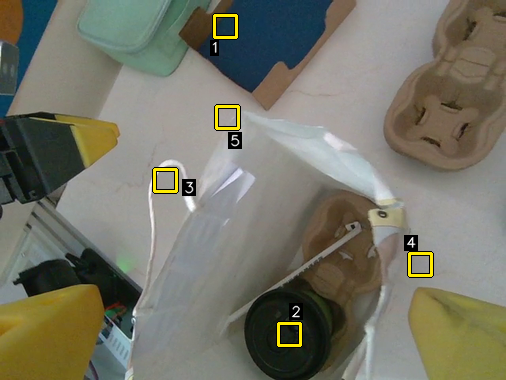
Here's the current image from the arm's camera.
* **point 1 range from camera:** 552 mm.
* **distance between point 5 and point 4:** 358 mm.
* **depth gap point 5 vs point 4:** 157 mm.
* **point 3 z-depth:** 560 mm.
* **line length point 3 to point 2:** 360 mm.
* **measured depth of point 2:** 298 mm.
